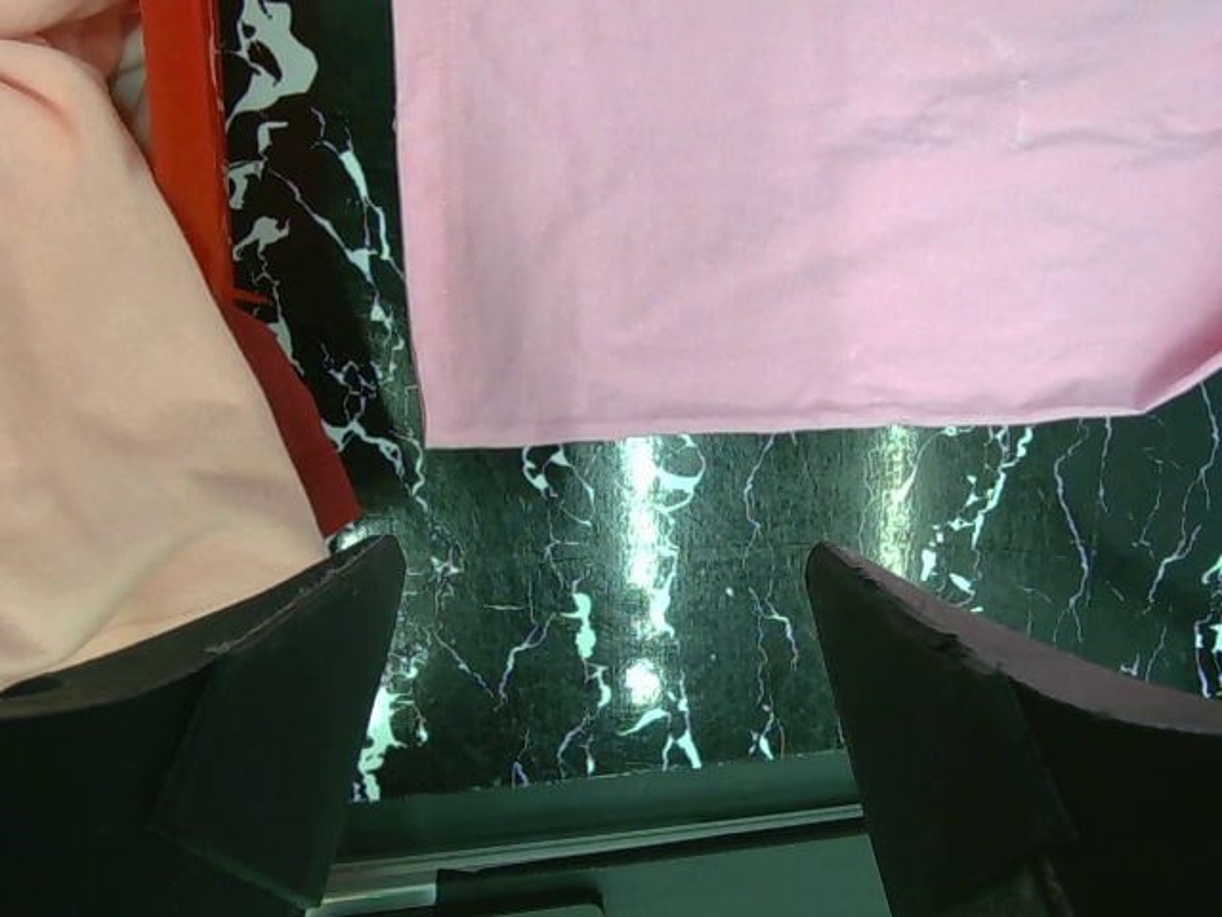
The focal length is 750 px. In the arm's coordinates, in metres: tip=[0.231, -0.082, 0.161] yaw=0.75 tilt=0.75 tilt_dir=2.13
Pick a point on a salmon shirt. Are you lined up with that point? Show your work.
Salmon shirt: pixel (115, 383)
Spot straight below the gripper: (542, 465)
Offset right in the image: about -0.117 m
Offset up in the image: about 0.035 m
Image right, in the arm's axes = (cos(yaw), sin(yaw)) = (cos(0.75), sin(0.75)) = (0.732, 0.682)
Image up, in the arm's axes = (-sin(yaw), cos(yaw)) = (-0.682, 0.732)
Move = offset right * image right + offset up * image up = -0.117 * (0.732, 0.682) + 0.035 * (-0.682, 0.732) = (-0.110, -0.054) m
New position = tip + move = (0.231, -0.082) + (-0.110, -0.054) = (0.121, -0.136) m
Length of the move = sqrt((-0.110)^2 + (-0.054)^2) = 0.123 m
Lined up (within 0.02 m)? 0.123 >= 0.02, so no
